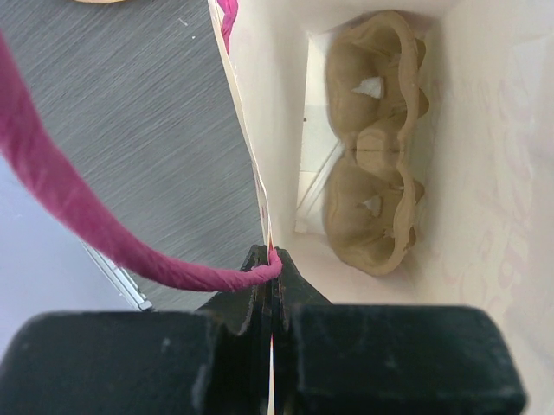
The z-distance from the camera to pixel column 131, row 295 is 475 millimeters.
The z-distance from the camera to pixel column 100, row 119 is 385 millimeters.
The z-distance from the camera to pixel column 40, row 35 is 364 millimeters.
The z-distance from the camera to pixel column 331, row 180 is 341 millimeters.
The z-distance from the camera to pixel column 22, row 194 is 442 millimeters.
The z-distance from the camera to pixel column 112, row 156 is 396 millimeters.
